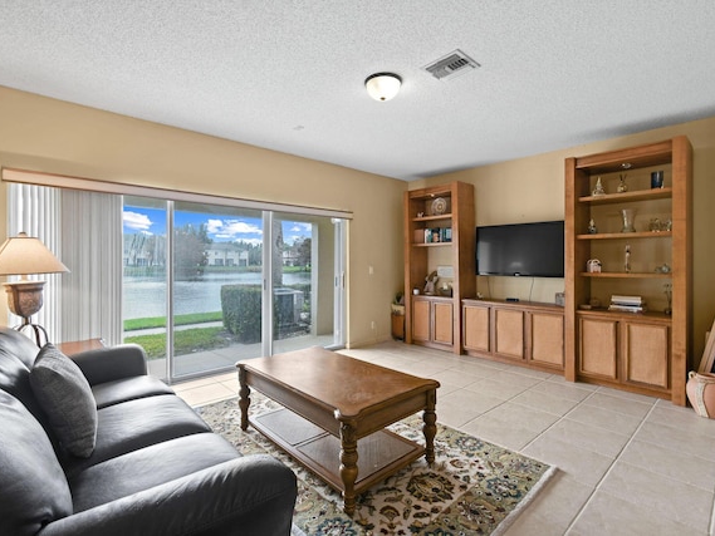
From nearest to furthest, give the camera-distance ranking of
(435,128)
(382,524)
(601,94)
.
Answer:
1. (382,524)
2. (601,94)
3. (435,128)

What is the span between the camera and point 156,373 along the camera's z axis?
372 cm

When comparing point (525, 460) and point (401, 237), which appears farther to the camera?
point (401, 237)

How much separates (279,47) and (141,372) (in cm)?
239

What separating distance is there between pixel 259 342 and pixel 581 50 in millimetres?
4116

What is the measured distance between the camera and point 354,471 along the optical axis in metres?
1.87

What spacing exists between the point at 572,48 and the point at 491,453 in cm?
269

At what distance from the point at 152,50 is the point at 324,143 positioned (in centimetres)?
214

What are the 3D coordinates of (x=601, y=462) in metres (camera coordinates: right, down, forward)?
(1.55, 1.24, 2.39)

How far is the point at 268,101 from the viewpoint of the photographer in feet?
10.1

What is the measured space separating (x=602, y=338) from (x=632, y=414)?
0.88 meters

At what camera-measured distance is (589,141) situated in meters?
4.25

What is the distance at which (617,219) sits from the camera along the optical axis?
417cm

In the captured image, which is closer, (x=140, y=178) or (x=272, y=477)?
(x=272, y=477)

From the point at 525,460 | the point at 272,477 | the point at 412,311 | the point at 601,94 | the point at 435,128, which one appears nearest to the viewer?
the point at 272,477

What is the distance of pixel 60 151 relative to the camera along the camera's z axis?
2997mm

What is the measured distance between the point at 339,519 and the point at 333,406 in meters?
0.54

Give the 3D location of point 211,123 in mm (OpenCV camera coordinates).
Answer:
(-1448, -1429, 3550)

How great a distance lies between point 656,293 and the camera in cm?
392

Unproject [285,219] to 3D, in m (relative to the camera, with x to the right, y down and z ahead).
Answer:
(-0.95, -0.65, 4.77)

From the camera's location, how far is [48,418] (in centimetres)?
148

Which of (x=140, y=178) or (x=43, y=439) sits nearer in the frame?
(x=43, y=439)

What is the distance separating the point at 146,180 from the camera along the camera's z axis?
3455 millimetres
